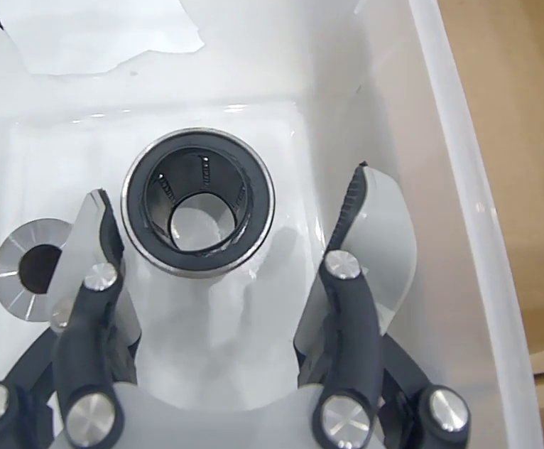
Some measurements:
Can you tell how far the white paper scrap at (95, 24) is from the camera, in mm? The white paper scrap at (95, 24) sits about 115 mm away.
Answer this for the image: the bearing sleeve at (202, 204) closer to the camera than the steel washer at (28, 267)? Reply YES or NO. NO.
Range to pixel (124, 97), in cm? Somewhere near 16.7 cm.
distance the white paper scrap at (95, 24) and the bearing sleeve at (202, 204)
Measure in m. approx 0.097 m
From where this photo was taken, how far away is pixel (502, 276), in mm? Maybe 93 mm.
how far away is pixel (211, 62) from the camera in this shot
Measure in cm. About 15.2 cm.
